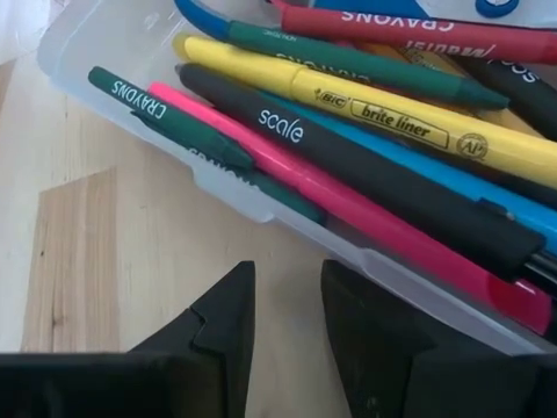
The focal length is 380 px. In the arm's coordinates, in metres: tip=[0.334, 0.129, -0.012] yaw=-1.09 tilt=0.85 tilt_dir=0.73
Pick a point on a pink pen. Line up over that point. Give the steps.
Pink pen: at (518, 300)
Where the gripper would land: (296, 283)
Error right in the picture ≈ 0.048 m
Error up in the picture ≈ -0.015 m
Picture right, in the arm's axes = (cos(yaw), sin(yaw)) = (cos(-1.09), sin(-1.09)) = (0.462, -0.887)
Picture up, in the arm's axes = (-sin(yaw), cos(yaw)) = (0.887, 0.462)
Move = error right × picture right + error up × picture up = 0.048 × (0.462, -0.887) + (-0.015) × (0.887, 0.462) = (0.009, -0.050) m
New position = tip + move = (0.334, 0.129) + (0.009, -0.050) = (0.343, 0.079) m
Distance to move = √(0.009² + (-0.050)²) = 0.051 m
Lined up before the move (within 0.02 m)? 0.051 ≥ 0.02, so no
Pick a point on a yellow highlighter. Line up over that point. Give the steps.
Yellow highlighter: at (544, 161)
Where the gripper would land: (296, 283)
Error right in the picture ≈ 0.058 m
Error up in the picture ≈ 0.012 m
Picture right, in the arm's axes = (cos(yaw), sin(yaw)) = (cos(-1.09), sin(-1.09)) = (0.462, -0.887)
Picture up, in the arm's axes = (-sin(yaw), cos(yaw)) = (0.887, 0.462)
Move = error right × picture right + error up × picture up = 0.058 × (0.462, -0.887) + 0.012 × (0.887, 0.462) = (0.037, -0.046) m
New position = tip + move = (0.334, 0.129) + (0.037, -0.046) = (0.371, 0.083) m
Distance to move = √(0.037² + (-0.046)²) = 0.059 m
Lined up before the move (within 0.02 m)? 0.059 ≥ 0.02, so no
